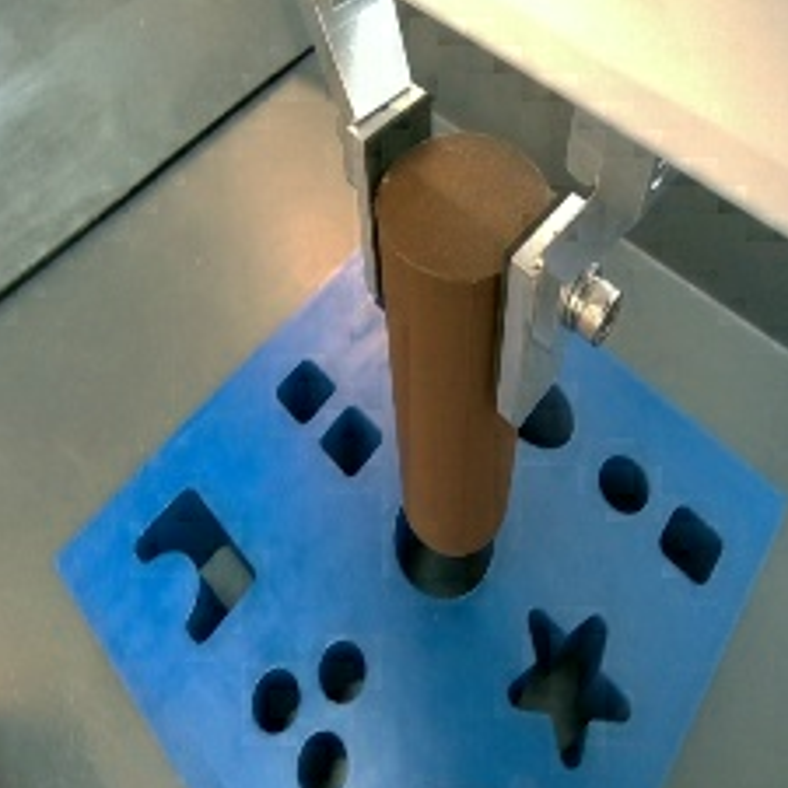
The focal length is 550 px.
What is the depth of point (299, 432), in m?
0.258
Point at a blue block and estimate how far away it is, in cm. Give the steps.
Pixel: (257, 541)
Edge pixels: (132, 483), (683, 734)
Apparent size = √((683 − 132)² + (734 − 483)²) = 605 px
Physical size ≈ 24.4 cm
Depth = focal length × physical size / apparent size = 550 × 24.4 / 605 = 22.2 cm
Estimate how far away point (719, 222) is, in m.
0.326
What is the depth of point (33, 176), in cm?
36.4
